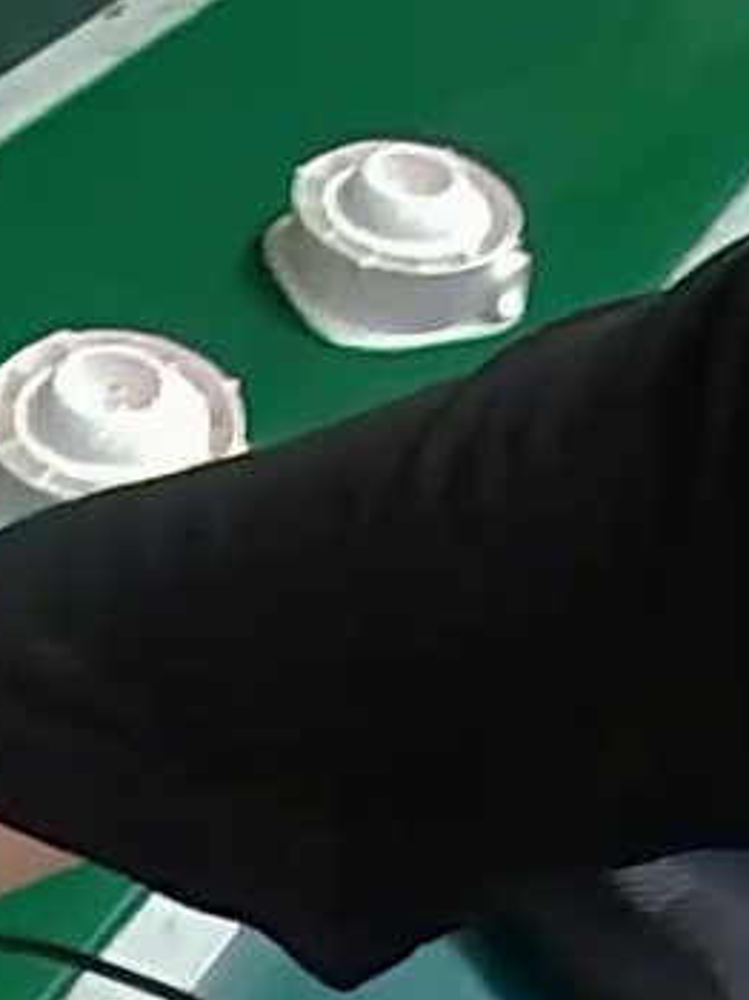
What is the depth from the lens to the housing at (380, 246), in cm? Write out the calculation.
Opposite edges: (261, 252), (530, 252)
Actual size across the view ≈ 16.0 cm
Size in pixels = 530 − 261 = 269 px
Focal length ≈ 1640 px
Depth = focal length × actual size ÷ size in pixels = 1640 × 16.0 ÷ 269 = 97.5 cm
